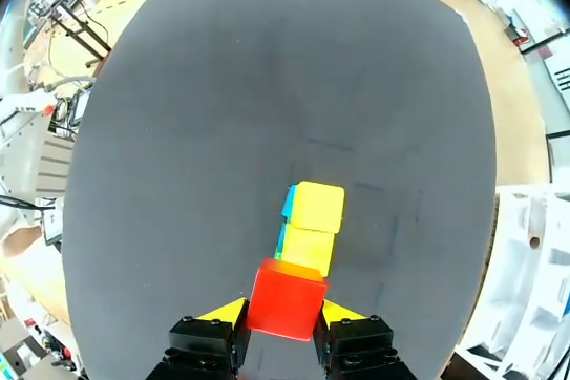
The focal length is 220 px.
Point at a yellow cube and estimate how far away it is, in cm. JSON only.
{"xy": [318, 202], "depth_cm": 14.0}
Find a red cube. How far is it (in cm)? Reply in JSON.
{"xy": [288, 291], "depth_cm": 8.8}
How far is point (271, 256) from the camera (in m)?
0.23
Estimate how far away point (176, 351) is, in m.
0.06
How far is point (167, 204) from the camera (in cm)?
21.6
